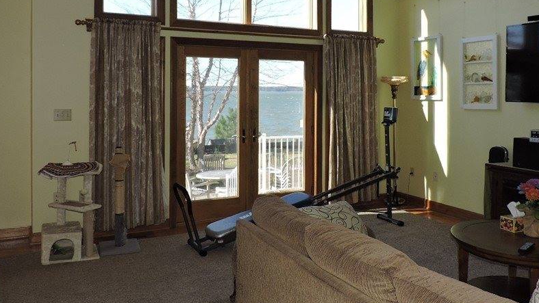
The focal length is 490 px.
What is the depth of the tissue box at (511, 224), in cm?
362.9
